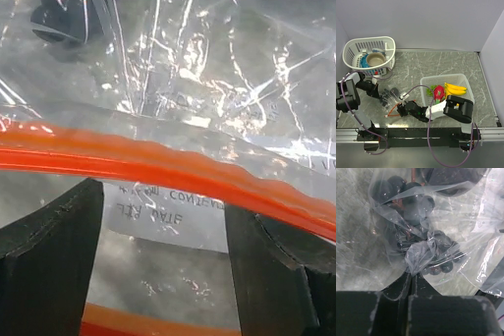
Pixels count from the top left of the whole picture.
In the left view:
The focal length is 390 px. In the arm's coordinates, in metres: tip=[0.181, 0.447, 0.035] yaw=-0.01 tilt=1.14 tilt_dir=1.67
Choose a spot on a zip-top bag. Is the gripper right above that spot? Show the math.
Zip-top bag: at (188, 54)
Spot straight below the gripper: (161, 188)
Error right in the picture ≈ 0.006 m
Error up in the picture ≈ 0.066 m
Picture right, in the arm's axes = (cos(yaw), sin(yaw)) = (cos(-0.01), sin(-0.01)) = (1.000, -0.010)
Picture up, in the arm's axes = (-sin(yaw), cos(yaw)) = (0.010, 1.000)
Move = error right · picture right + error up · picture up = 0.006 · (1.000, -0.010) + 0.066 · (0.010, 1.000) = (0.007, 0.066) m
New position = tip + move = (0.181, 0.447) + (0.007, 0.066) = (0.188, 0.513) m
Length of the move = √(0.007² + 0.066²) = 0.066 m
Lined up (within 0.02 m)? 0.066 ≥ 0.02, so no
